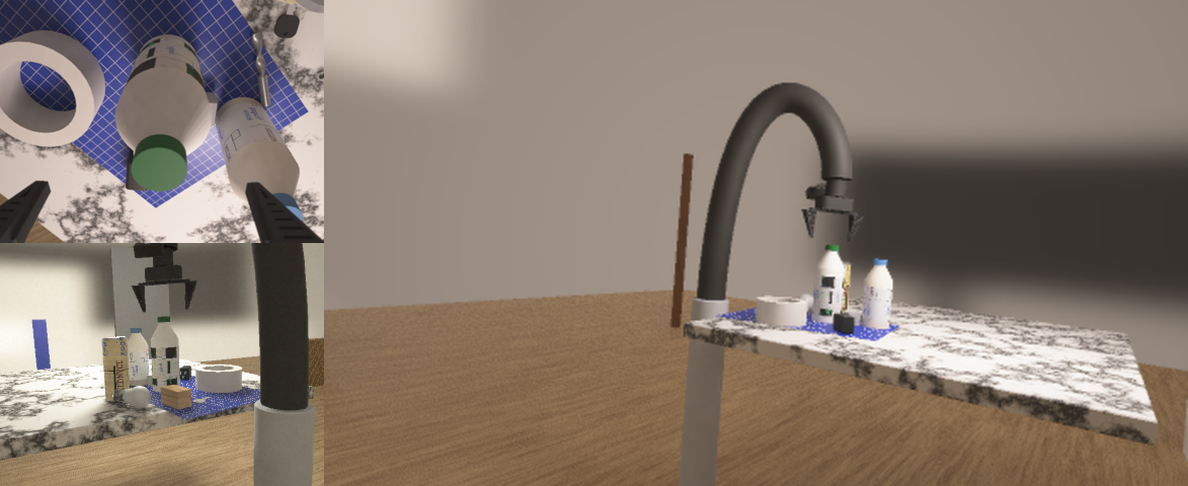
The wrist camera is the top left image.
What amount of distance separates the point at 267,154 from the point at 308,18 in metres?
0.15

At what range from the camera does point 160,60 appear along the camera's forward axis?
20.3 centimetres

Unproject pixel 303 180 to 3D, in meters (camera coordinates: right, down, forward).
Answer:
(0.199, 0.083, 0.369)

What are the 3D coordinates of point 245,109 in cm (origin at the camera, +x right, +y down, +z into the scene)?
(8.9, -1.3, 28.4)

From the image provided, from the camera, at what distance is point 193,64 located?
0.22m

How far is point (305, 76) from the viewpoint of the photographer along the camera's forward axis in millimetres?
295

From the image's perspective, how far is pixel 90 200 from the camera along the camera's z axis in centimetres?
40.4

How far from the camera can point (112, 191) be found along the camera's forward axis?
393 millimetres

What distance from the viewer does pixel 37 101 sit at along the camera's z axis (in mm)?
327

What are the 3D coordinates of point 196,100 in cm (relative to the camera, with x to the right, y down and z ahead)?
(2.3, -1.3, 17.5)

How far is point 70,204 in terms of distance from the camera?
41.0 cm

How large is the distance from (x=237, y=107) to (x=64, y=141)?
0.617ft

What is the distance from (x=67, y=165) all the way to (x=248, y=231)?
0.29m

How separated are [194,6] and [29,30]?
6.68 inches

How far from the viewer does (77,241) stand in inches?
17.77

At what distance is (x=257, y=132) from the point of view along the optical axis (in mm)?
244

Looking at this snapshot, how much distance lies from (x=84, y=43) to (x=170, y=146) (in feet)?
0.64
